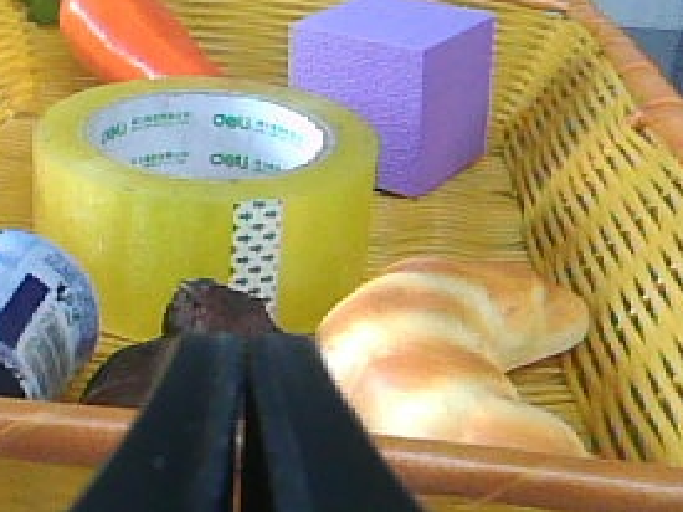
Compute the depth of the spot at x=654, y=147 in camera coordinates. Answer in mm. 393
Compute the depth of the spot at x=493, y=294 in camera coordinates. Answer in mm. 346
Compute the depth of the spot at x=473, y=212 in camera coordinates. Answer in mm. 474
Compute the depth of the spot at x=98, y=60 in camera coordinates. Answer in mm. 502
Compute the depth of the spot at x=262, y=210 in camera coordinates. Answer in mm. 346
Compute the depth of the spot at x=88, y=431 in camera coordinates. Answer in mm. 219
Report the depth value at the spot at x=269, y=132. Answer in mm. 425
